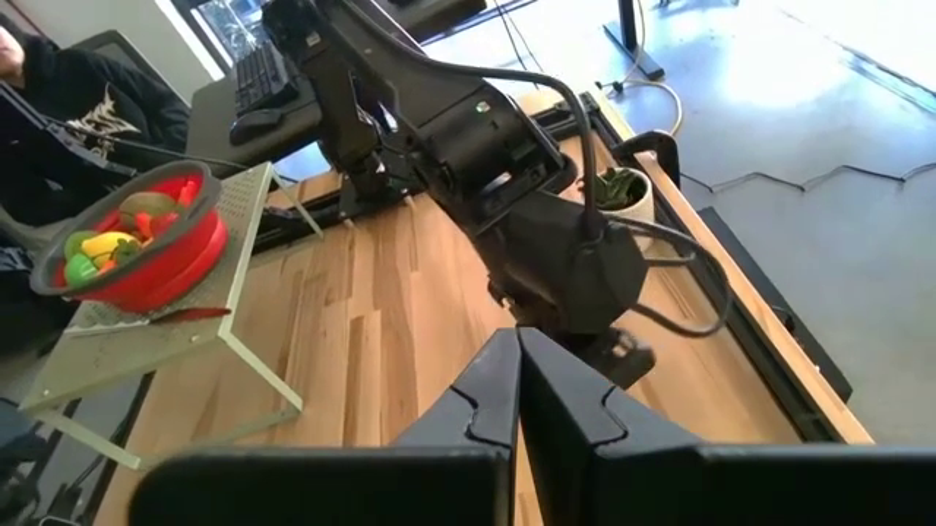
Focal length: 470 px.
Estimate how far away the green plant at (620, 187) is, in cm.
52.9
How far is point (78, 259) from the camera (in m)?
0.469
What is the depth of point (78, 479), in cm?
55.9
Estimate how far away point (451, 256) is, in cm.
64.7
